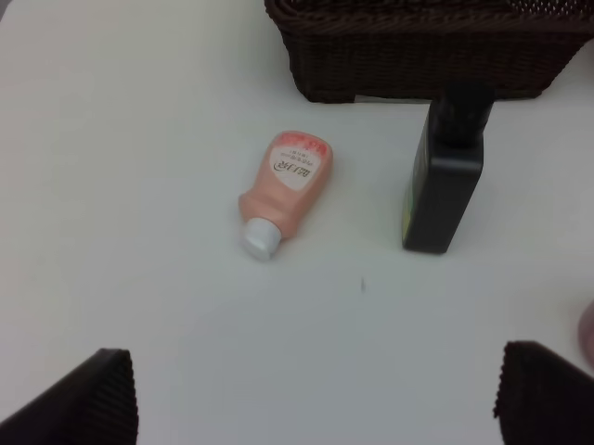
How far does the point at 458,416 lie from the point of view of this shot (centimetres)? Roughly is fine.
36 cm

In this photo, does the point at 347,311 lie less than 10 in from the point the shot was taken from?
no

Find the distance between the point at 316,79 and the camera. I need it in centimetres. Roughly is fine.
50 cm

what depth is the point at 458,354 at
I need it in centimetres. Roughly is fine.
39 cm

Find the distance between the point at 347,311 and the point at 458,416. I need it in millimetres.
99 mm

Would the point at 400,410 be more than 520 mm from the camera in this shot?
no

